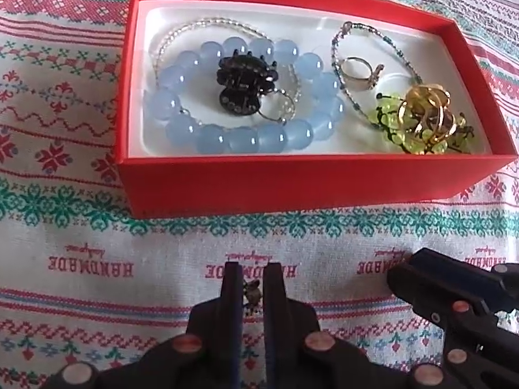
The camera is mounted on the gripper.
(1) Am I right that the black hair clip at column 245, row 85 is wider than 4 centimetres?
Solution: nope
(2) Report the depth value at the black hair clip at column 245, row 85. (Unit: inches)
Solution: 5.2 inches or so.
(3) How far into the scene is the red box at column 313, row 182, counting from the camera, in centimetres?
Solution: I'd say 12.8 centimetres.
